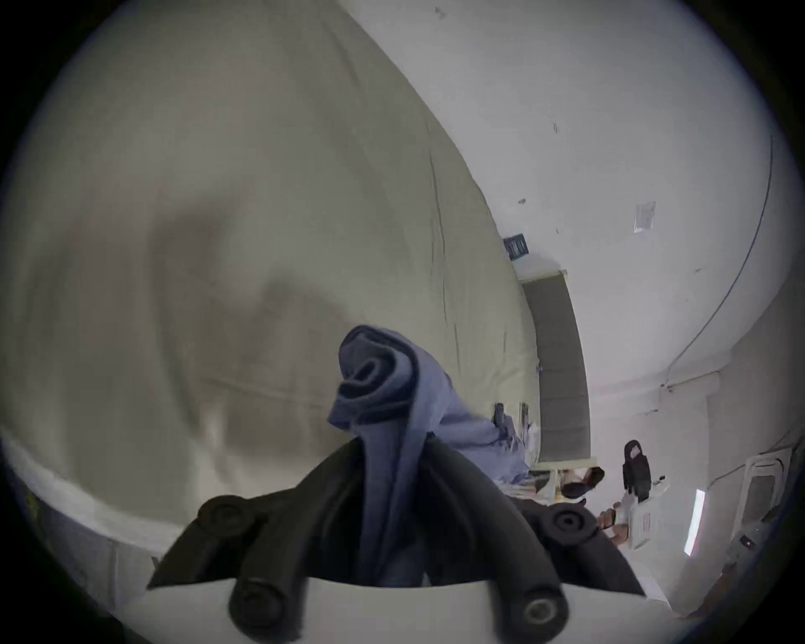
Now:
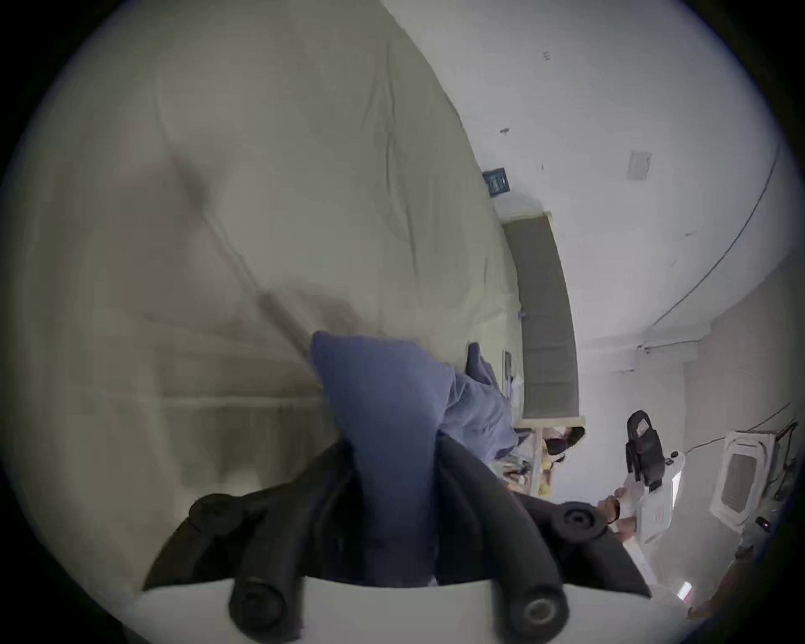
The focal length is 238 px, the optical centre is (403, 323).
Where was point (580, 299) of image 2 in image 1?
[598, 346]
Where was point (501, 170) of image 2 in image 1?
[520, 235]
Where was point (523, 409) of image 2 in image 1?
[539, 454]
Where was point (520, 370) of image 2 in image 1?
[536, 419]
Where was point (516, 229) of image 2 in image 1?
[534, 289]
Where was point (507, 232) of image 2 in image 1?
[526, 292]
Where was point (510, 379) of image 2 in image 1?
[526, 426]
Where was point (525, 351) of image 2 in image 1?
[542, 402]
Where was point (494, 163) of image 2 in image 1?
[514, 230]
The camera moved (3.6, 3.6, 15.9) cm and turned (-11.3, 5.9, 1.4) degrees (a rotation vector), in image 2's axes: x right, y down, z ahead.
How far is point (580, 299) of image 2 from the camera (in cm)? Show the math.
Match in image 1: (598, 346)
Lens distortion: too large to triangulate
Depth ≈ 180.2 cm
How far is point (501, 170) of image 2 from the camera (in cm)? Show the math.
Match in image 1: (520, 235)
Lens distortion: too large to triangulate
Depth ≈ 100.1 cm
